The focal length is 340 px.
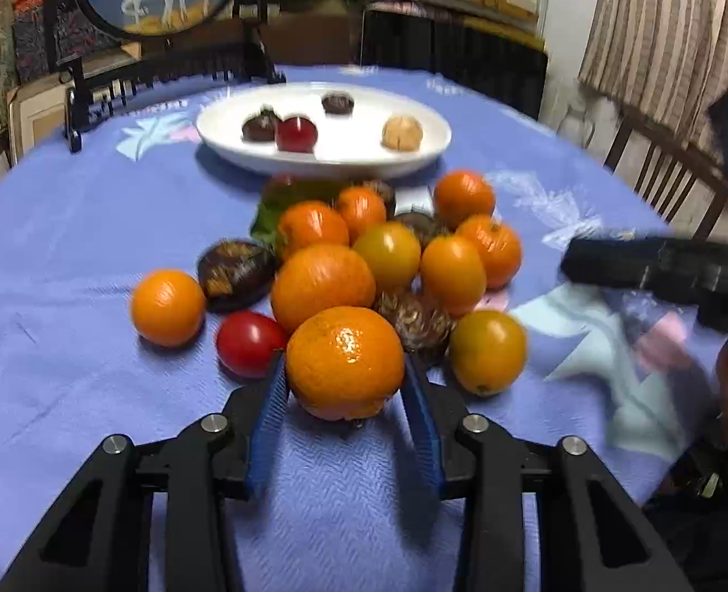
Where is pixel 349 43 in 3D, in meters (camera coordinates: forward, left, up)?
(1.078, 0.043, 1.000)

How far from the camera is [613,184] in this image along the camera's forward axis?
0.37 metres

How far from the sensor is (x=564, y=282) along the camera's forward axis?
0.704ft

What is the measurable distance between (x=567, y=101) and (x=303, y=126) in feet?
5.57

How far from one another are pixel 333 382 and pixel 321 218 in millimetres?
97

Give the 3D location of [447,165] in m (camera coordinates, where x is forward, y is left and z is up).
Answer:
(0.328, -0.089, 0.135)

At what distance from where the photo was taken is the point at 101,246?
0.600 ft

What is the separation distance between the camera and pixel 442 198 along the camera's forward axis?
0.23 meters

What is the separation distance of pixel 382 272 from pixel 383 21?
132.7 cm

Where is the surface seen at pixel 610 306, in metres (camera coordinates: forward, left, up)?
(0.182, -0.164, -0.010)

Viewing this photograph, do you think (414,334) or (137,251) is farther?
(137,251)

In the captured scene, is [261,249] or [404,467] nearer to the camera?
[404,467]

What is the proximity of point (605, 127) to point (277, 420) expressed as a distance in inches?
69.24

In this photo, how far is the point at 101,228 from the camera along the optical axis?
0.645 ft

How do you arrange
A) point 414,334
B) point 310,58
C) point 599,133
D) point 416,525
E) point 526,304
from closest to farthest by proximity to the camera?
1. point 416,525
2. point 414,334
3. point 526,304
4. point 310,58
5. point 599,133

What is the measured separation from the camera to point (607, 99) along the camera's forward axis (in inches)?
42.05

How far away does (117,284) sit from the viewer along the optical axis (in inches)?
6.42

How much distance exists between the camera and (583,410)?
0.415ft

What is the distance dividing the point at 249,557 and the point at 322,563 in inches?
0.98

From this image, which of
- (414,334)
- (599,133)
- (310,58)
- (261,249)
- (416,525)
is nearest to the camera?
(416,525)

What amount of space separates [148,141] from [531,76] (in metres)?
1.73

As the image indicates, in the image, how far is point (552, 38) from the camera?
3.888 feet

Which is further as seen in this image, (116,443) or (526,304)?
(526,304)
